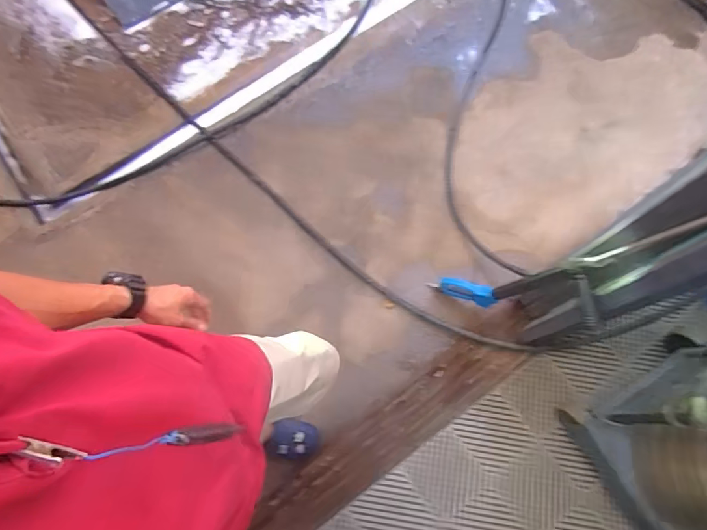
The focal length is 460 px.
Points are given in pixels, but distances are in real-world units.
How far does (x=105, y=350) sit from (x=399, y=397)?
119.8 centimetres

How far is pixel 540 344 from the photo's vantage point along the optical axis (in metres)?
1.461

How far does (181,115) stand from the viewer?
1.713m

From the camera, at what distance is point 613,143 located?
68.99 inches

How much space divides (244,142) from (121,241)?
55.3cm

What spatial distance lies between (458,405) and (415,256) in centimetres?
50.6

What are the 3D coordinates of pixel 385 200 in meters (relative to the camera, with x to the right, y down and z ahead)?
(0.115, -0.232, 1.664)

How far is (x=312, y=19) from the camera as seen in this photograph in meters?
1.828

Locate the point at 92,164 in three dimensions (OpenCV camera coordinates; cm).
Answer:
(-94.6, -36.5, 167.8)

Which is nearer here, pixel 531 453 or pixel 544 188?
pixel 531 453

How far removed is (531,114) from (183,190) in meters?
1.331

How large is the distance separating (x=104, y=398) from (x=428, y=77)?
1.765 m

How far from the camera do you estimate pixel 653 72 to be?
6.165ft

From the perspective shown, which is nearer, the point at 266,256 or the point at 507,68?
the point at 266,256

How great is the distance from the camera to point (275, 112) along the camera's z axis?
1.686 m

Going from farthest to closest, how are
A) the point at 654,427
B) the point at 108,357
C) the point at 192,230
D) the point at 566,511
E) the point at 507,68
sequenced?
the point at 507,68 → the point at 192,230 → the point at 566,511 → the point at 654,427 → the point at 108,357

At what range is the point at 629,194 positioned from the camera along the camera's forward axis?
164.7 centimetres

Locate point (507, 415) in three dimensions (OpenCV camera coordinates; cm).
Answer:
(47.3, 46.3, 141.4)

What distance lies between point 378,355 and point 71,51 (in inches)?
64.37

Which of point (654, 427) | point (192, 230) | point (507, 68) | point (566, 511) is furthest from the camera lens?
point (507, 68)

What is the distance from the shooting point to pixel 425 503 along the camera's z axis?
1337 millimetres

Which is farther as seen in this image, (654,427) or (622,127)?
(622,127)

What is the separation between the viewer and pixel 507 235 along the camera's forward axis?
1.608m
